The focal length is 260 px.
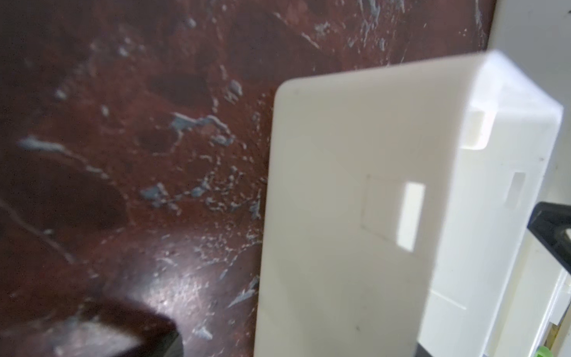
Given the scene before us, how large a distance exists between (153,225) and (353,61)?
0.102 meters

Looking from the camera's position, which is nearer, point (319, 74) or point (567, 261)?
point (319, 74)

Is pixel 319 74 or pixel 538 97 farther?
pixel 319 74

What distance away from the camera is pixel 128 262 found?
0.078 meters

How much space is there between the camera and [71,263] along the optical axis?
0.228 feet

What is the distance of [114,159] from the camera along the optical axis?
7.1 centimetres

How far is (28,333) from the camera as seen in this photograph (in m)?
0.067

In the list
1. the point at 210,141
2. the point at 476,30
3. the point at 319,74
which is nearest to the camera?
the point at 210,141

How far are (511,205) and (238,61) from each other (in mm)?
119

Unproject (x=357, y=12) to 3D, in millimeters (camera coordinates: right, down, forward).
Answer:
(30, -65, 114)

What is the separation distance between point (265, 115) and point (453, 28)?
5.67 inches

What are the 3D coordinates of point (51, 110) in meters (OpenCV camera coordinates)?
(-0.055, -0.015, 0.062)

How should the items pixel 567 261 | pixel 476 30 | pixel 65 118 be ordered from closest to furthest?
pixel 65 118, pixel 567 261, pixel 476 30

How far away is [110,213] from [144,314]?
0.116 feet

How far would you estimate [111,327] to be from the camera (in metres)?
0.079

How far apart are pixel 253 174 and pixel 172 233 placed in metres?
0.034

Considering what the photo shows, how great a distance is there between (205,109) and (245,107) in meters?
0.014

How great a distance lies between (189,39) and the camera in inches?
3.02

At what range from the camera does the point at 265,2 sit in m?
0.088

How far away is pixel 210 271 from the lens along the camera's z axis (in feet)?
0.316

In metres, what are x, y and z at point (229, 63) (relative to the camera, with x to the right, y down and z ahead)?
(-0.018, -0.034, 0.085)

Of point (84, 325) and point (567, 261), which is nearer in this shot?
point (84, 325)

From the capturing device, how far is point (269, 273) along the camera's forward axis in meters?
0.104
